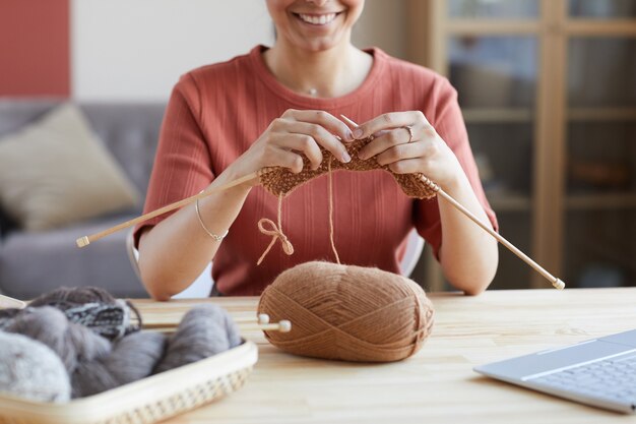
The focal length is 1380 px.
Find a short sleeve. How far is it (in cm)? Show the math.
Location: (464, 155)
Endpoints: (438, 258), (446, 79)
Size in the image = sqrt((446 - 438)^2 + (258 - 79)^2) = 179 px
Physical size ≈ 22.3 cm
Distance = focal length * physical size / size in the image = 1380 * 22.3 / 179 = 171.9 cm
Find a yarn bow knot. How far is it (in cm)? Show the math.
Location: (274, 237)
Endpoints: (263, 218), (288, 254)
Size in the image = sqrt((288 - 263)^2 + (254 - 218)^2) = 44 px
Physical size ≈ 4.4 cm
Distance = focal length * physical size / size in the image = 1380 * 4.4 / 44 = 138.0 cm
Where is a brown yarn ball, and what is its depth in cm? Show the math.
Location: (347, 313)
Endpoints: (260, 303), (431, 321)
Size in the image = sqrt((431 - 260)^2 + (321 - 303)^2) = 172 px
Physical size ≈ 15.3 cm
Distance = focal length * physical size / size in the image = 1380 * 15.3 / 172 = 122.8 cm
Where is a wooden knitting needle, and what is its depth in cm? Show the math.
Location: (485, 227)
Endpoints: (340, 115), (562, 288)
Size in the image = sqrt((562 - 340)^2 + (288 - 115)^2) = 281 px
Physical size ≈ 27.6 cm
Distance = focal length * physical size / size in the image = 1380 * 27.6 / 281 = 135.5 cm
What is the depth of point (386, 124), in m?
1.33
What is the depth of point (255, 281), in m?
1.70
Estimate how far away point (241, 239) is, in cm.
169.6
